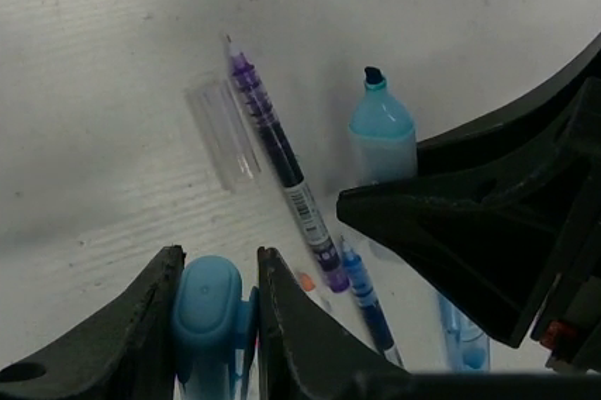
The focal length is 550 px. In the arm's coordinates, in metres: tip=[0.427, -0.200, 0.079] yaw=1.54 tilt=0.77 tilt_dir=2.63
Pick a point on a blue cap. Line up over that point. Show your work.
Blue cap: pixel (213, 324)
Spot straight below the gripper: (162, 197)
Error right in the image ≈ -0.017 m (as if seen from straight overhead; perspective puts the point's pixel right of the landing spot)
Error up in the image ≈ -0.002 m
Image right, in the arm's axes = (cos(yaw), sin(yaw)) = (cos(1.54), sin(1.54)) = (0.031, 1.000)
Image up, in the arm's axes = (-sin(yaw), cos(yaw)) = (-1.000, 0.031)
Move = error right * image right + error up * image up = -0.017 * (0.031, 1.000) + (-0.002) * (-1.000, 0.031) = (0.001, -0.017) m
Goal = tip + move = (0.427, -0.200) + (0.001, -0.017) = (0.428, -0.217) m
Length of the move = sqrt(0.001^2 + (-0.017)^2) = 0.017 m
Lined up before moving (within 0.02 m)? 0.017 < 0.02, so yes
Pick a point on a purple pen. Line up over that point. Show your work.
Purple pen: pixel (244, 75)
Spot straight below the gripper: (162, 197)
Error right in the image ≈ 0.031 m
Error up in the image ≈ 0.045 m
Image right, in the arm's axes = (cos(yaw), sin(yaw)) = (cos(1.54), sin(1.54)) = (0.031, 1.000)
Image up, in the arm's axes = (-sin(yaw), cos(yaw)) = (-1.000, 0.031)
Move = error right * image right + error up * image up = 0.031 * (0.031, 1.000) + 0.045 * (-1.000, 0.031) = (-0.044, 0.032) m
Goal = tip + move = (0.427, -0.200) + (-0.044, 0.032) = (0.383, -0.168) m
Length of the move = sqrt((-0.044)^2 + 0.032^2) = 0.054 m
Lined up before moving (within 0.02 m)? 0.054 >= 0.02, so no
